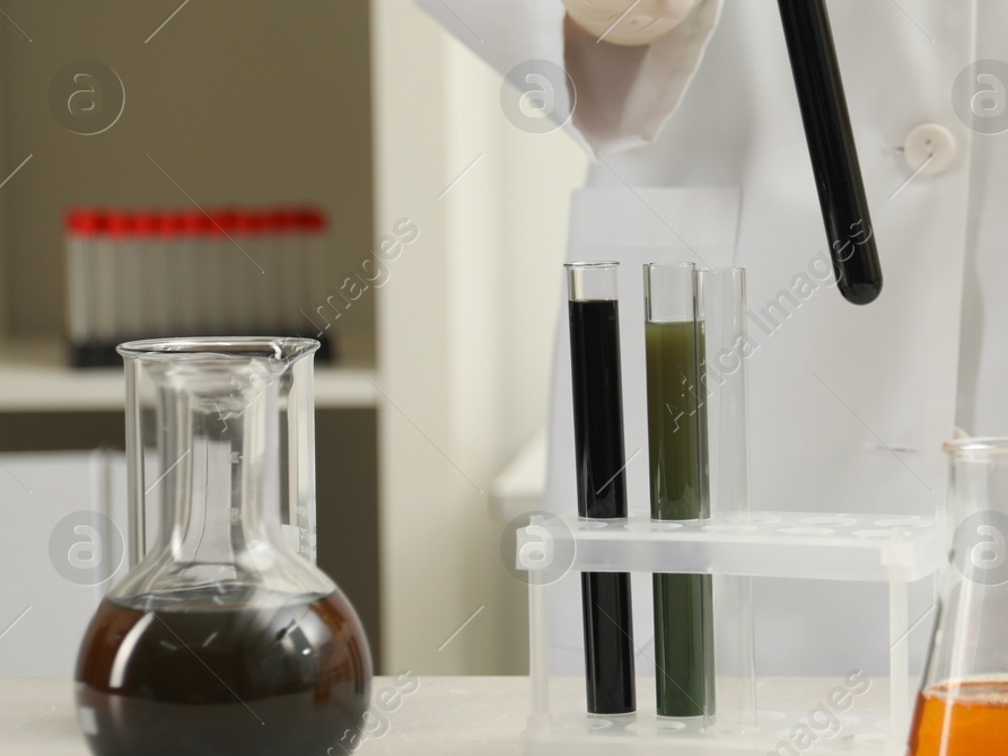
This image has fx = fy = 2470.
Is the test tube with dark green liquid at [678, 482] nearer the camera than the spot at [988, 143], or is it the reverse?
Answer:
The test tube with dark green liquid at [678, 482].
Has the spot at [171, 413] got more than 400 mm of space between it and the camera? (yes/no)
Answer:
Yes.
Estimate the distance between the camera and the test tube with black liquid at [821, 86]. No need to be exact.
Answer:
Roughly 802 mm.
